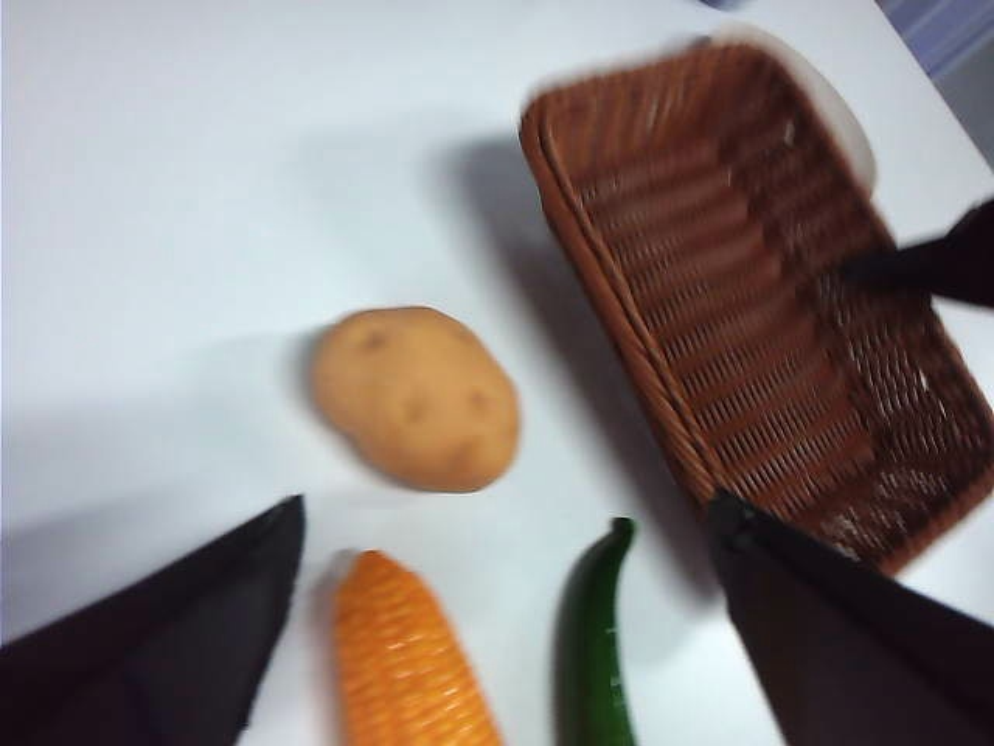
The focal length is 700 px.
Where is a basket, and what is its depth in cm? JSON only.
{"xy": [761, 297], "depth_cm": 41.9}
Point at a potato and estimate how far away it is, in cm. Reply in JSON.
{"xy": [417, 398], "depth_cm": 26.5}
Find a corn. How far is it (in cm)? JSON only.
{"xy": [407, 661], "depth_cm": 22.8}
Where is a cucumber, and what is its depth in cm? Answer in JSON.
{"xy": [594, 655], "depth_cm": 28.4}
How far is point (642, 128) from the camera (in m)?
0.406
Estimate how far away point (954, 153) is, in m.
0.863
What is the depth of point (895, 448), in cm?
39.7
